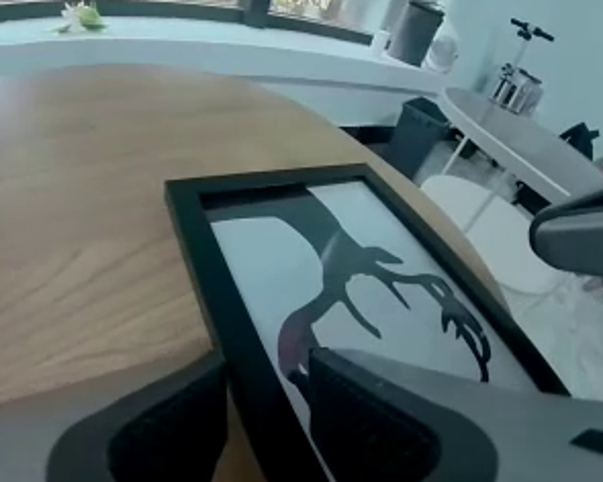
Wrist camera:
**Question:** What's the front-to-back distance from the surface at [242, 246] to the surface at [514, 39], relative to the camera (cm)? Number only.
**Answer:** 142.0

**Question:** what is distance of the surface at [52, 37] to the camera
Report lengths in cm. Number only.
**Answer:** 50.1

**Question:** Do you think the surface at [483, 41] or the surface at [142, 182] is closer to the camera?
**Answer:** surface at [142, 182]

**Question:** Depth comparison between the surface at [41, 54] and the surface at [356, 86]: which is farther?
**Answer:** surface at [356, 86]

